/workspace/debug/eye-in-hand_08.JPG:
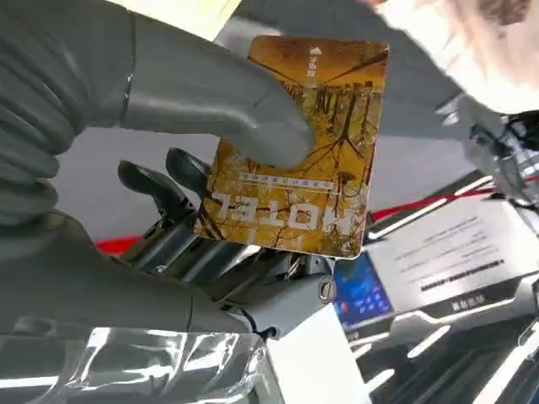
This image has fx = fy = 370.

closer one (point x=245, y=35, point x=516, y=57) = point x=516, y=57
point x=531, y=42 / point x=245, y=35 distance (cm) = 127.3
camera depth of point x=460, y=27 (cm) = 57.0
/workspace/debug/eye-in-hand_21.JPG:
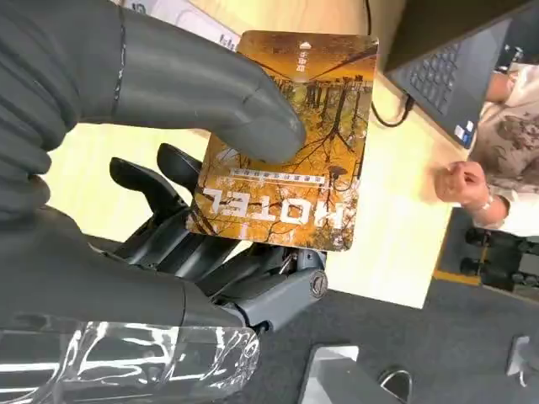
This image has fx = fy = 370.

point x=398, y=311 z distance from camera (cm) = 187.1
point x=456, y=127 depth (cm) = 57.4
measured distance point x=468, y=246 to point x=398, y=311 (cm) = 74.1
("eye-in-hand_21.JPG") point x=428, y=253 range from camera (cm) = 61.3
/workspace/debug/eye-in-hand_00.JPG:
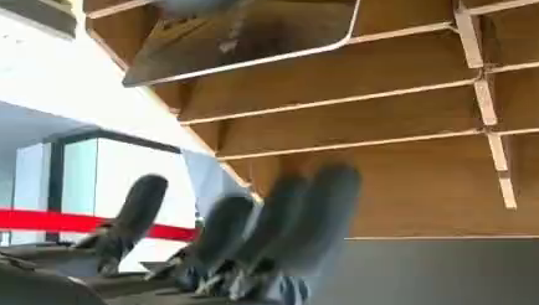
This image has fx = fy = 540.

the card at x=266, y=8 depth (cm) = 11.9
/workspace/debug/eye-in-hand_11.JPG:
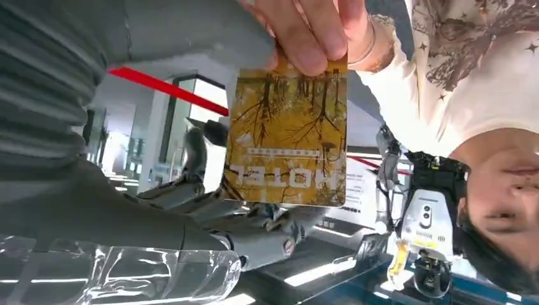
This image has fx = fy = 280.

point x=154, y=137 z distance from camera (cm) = 261.1
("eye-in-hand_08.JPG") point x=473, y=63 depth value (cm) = 58.8
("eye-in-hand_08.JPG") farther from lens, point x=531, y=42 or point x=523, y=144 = point x=523, y=144
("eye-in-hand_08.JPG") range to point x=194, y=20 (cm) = 51.3
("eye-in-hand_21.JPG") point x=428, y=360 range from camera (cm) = 212.8
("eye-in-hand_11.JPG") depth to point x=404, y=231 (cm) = 144.6
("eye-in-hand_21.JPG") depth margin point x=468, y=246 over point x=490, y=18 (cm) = 189.9
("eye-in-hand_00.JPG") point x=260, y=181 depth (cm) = 24.0
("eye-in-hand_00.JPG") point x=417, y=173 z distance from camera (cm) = 23.8
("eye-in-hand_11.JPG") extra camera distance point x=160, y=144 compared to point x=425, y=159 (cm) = 108.9
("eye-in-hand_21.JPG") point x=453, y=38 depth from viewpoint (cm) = 36.0
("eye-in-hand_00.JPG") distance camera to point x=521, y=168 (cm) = 21.8
